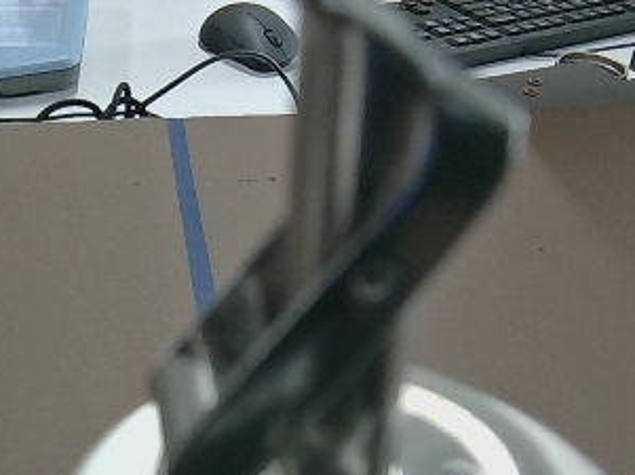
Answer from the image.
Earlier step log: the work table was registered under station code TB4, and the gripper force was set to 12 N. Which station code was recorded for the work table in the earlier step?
The work table was registered under station code TB4.
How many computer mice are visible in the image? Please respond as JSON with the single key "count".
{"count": 1}
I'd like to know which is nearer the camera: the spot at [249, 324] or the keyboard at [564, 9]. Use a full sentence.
Weighing the spot at [249, 324] against the keyboard at [564, 9] for camera distance, the nearer is the spot at [249, 324].
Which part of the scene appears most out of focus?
The gripper in the foreground
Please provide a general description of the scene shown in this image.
A dark mechanical gripper occupies the centre of the view, above a brown surface marked with a strip of blue tape. Behind it, a black computer mouse with a cable and part of a black keyboard rest on a white surface. A rounded white object is partly visible at the bottom, and part of a light blue object appears in the upper left corner.
